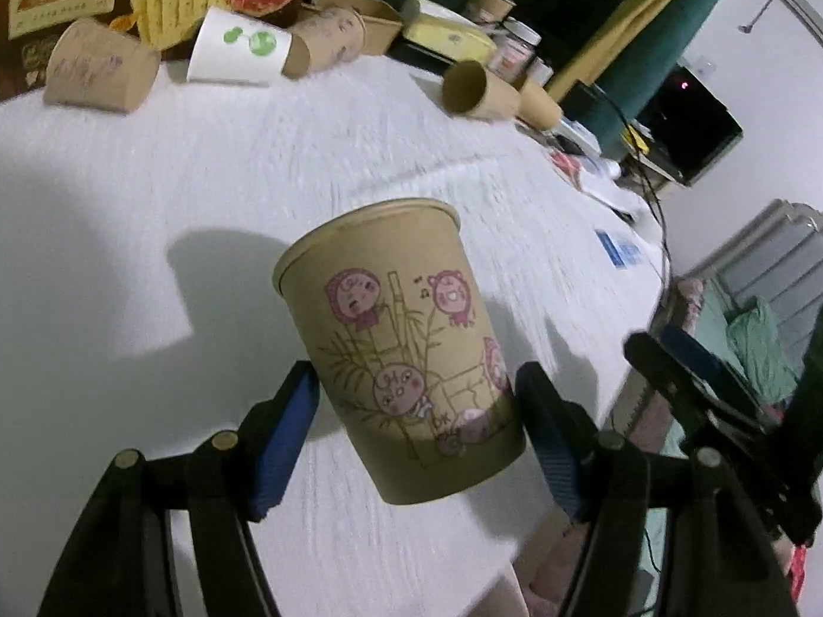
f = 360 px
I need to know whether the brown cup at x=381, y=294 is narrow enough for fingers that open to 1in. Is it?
no
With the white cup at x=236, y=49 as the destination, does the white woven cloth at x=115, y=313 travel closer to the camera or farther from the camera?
farther
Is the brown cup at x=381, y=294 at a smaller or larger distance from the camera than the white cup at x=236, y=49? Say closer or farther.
closer
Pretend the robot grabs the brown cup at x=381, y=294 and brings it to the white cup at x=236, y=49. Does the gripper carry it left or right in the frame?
left
